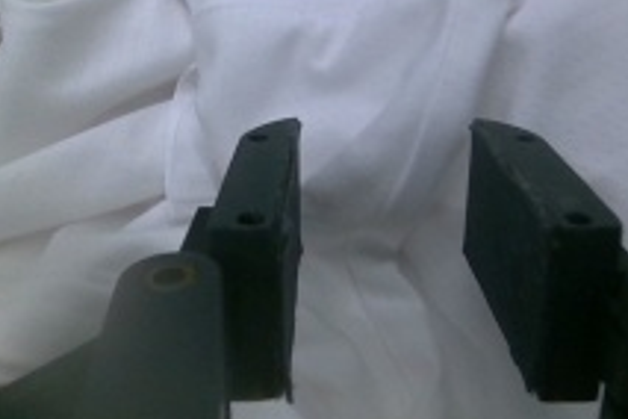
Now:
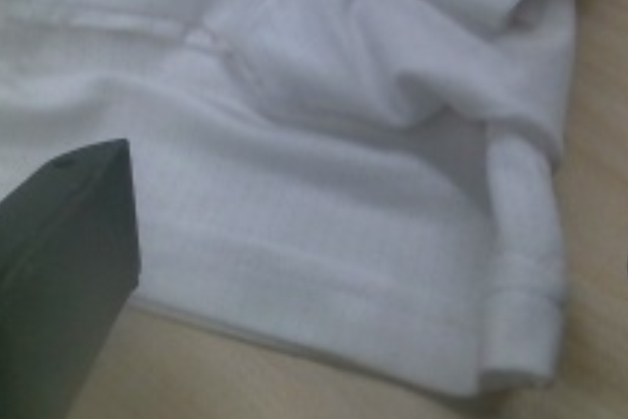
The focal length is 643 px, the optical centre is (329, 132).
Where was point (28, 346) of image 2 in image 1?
on the gripper
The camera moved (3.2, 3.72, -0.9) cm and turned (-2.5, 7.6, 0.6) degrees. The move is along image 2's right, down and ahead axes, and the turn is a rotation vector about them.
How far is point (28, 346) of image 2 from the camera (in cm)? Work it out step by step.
Match in image 1: it moves with the camera, so can't triangulate
Depth ~ 6.6 cm
